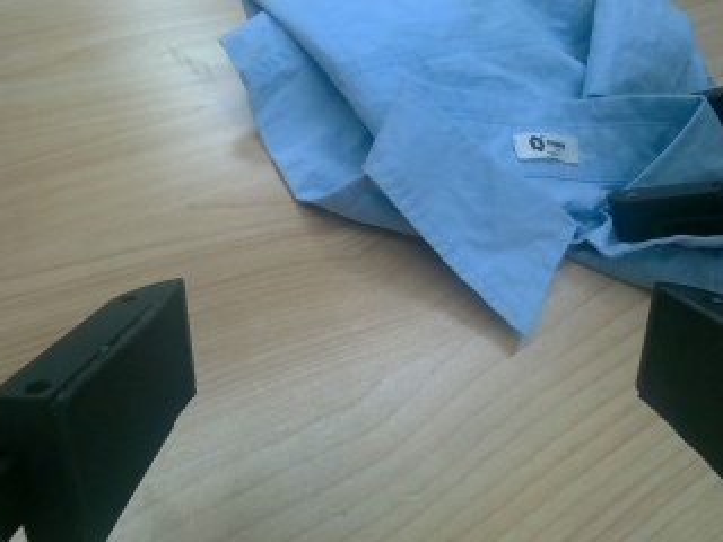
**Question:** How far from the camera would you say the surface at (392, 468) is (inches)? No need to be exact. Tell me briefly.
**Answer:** Seen from the camera, the surface at (392, 468) lies at a depth of 6 inches.

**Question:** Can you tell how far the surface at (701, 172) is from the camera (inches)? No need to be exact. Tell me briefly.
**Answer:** The z-distance from the camera to the surface at (701, 172) is 8 inches.

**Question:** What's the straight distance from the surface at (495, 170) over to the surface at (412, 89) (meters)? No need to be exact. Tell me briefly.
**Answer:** Straight-line distance, the surface at (495, 170) to the surface at (412, 89): 0.04 meters.

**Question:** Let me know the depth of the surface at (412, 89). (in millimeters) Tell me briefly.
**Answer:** From the viewpoint of this photo, the surface at (412, 89) is 187 millimeters away.

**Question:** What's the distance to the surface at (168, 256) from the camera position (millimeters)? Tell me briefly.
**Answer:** Seen from the camera, the surface at (168, 256) lies at a depth of 179 millimeters.

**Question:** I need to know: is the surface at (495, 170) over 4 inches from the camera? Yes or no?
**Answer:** Yes.

